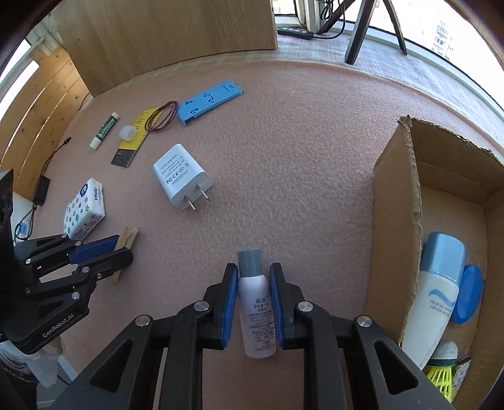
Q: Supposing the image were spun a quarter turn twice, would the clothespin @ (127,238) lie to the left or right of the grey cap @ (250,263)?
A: right
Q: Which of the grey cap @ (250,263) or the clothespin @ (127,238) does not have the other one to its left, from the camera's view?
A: the clothespin
